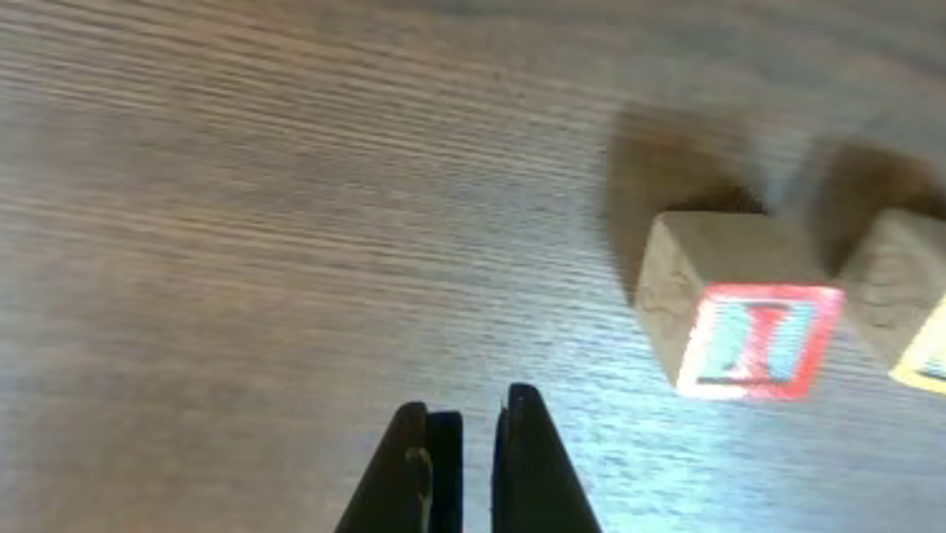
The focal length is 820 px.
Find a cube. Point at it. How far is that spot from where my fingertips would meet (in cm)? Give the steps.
Where the fingertips would meet: pixel (438, 446), depth ~ 9.5 cm
Cube: pixel (738, 297), depth ~ 16.5 cm
Ahead = object depth - fingertip depth = 16.5 - 9.5 = 7.0 cm
Right of the fingertips ~ 6.0 cm
Down from the fingertips ~ -0.5 cm
Distance = sqrt(ahead**2 + right**2 + down**2) = sqrt(7.0**2 + 6.0**2 + (-0.5)**2) = 9.2 cm
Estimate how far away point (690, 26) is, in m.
0.171
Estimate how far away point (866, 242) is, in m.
0.198
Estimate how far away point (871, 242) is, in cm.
19.6
